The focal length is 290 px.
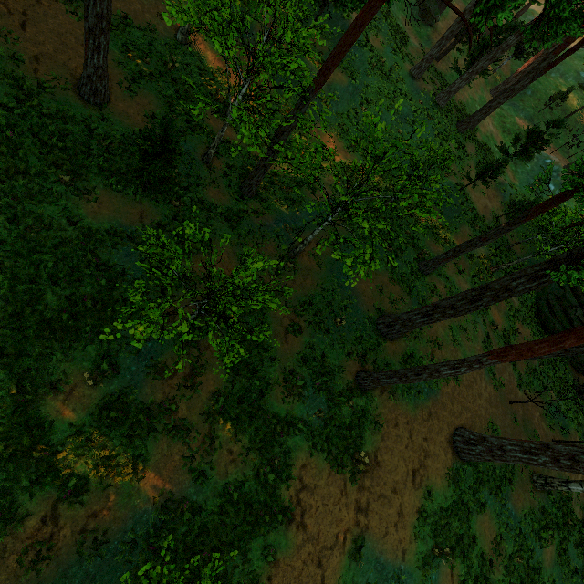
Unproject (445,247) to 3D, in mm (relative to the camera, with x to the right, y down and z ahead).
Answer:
(11066, -3185, 21016)

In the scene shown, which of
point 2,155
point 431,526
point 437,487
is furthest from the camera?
point 437,487

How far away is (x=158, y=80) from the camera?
47.3ft

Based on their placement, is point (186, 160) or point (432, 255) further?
point (432, 255)

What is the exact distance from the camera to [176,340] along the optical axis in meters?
10.4

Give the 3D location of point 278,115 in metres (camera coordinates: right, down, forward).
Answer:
(-0.90, -12.06, 19.94)

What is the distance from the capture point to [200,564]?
335 inches

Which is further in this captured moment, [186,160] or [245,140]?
[186,160]

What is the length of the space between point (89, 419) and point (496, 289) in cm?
1397

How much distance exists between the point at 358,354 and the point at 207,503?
8.42 m

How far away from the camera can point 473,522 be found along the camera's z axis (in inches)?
560

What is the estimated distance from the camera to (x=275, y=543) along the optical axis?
10.0 metres

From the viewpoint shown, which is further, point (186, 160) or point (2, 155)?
point (186, 160)

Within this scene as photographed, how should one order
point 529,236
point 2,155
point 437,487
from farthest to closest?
point 529,236 → point 437,487 → point 2,155

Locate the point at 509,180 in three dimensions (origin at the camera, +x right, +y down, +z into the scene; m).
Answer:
(22.90, -11.76, 30.72)

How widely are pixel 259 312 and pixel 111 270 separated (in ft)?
19.0

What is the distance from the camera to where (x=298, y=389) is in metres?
12.0

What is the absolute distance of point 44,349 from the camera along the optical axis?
8664mm

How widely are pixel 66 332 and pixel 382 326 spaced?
43.0 ft

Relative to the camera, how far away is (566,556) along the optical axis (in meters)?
16.6

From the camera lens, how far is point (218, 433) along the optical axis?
398 inches

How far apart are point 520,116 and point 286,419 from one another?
46.1m

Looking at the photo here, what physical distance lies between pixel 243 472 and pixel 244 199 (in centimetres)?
1231
